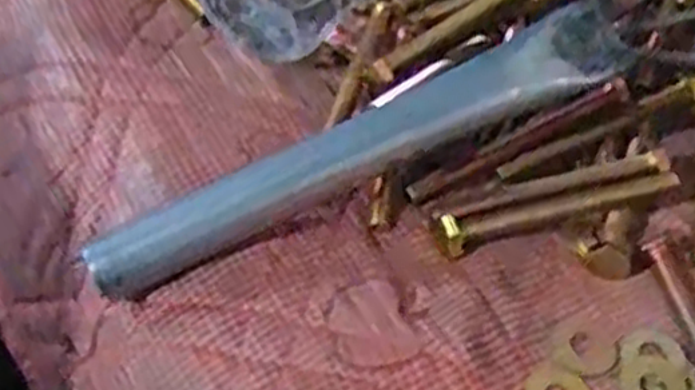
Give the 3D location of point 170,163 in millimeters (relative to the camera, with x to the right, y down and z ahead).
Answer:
(-70, -12, 378)

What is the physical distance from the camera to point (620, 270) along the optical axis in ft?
1.168

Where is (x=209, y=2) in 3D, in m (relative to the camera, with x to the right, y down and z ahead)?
(-0.060, -0.084, 0.413)

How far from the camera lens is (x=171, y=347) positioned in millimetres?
337

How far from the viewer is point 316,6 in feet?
1.340

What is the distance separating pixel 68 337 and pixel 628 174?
238 mm

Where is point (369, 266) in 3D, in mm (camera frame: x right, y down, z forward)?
(8, 27, 345)

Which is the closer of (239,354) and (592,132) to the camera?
(239,354)

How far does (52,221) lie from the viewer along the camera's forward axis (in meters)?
0.391

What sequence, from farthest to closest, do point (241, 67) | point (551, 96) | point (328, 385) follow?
point (241, 67) > point (551, 96) > point (328, 385)

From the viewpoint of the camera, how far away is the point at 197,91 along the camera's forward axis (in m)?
0.407

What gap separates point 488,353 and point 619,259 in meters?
0.075

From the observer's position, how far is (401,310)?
0.332 meters

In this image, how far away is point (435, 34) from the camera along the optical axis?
0.401 m

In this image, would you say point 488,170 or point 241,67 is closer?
point 488,170

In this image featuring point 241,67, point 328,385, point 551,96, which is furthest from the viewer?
point 241,67

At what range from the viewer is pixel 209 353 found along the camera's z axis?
0.331 metres

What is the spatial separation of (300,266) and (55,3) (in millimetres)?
182

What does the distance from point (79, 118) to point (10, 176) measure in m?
0.043

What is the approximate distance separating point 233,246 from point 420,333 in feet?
0.254

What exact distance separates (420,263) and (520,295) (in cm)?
4.0

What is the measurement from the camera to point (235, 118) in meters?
0.397

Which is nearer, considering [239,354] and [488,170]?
[239,354]
